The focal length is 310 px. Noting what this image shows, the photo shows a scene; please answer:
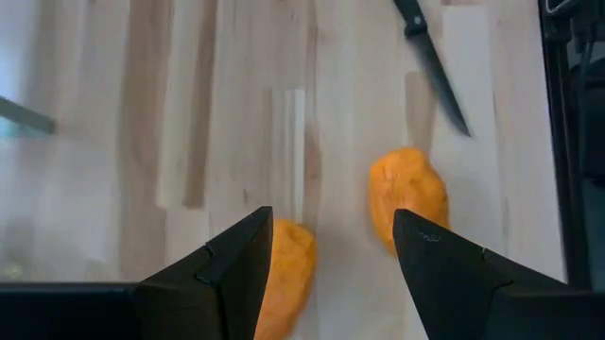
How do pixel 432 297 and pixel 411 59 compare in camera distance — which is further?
pixel 411 59

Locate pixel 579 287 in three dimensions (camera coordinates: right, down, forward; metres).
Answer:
(0.237, 0.100, 0.263)

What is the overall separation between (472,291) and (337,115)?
0.772ft

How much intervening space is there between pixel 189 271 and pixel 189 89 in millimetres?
262

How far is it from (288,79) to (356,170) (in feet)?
0.351

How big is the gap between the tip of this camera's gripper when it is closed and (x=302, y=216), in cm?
16.4

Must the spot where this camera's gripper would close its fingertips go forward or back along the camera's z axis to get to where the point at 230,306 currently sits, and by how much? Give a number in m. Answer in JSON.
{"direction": "back", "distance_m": 0.044}

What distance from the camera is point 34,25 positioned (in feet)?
0.977

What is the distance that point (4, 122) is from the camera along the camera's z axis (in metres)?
0.284

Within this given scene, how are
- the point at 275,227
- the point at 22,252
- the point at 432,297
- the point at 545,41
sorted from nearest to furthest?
the point at 432,297, the point at 275,227, the point at 22,252, the point at 545,41

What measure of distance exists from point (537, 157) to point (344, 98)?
0.186 meters

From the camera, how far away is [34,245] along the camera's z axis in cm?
26.9

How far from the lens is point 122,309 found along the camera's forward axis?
34 mm

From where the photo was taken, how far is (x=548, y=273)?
0.869ft

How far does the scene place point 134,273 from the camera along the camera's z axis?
26.6 cm

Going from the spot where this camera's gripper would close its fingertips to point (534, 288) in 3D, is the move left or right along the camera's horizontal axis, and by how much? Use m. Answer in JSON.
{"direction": "right", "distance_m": 0.033}

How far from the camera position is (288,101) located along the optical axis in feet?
0.942

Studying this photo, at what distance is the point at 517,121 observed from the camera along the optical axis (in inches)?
11.18

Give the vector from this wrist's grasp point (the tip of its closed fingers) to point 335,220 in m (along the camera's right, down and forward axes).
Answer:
(0.017, 0.024, 0.162)

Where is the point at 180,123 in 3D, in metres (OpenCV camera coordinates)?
(-0.117, -0.046, 0.284)

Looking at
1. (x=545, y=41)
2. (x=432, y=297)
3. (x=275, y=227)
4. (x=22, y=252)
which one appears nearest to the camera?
(x=432, y=297)

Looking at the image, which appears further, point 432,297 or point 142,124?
point 142,124

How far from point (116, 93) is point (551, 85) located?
16.25 inches

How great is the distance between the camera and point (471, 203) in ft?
0.897

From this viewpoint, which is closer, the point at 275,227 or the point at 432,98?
the point at 275,227

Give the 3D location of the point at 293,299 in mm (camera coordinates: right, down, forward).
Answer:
(-8, 91, 217)

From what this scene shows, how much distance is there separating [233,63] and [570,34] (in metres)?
0.312
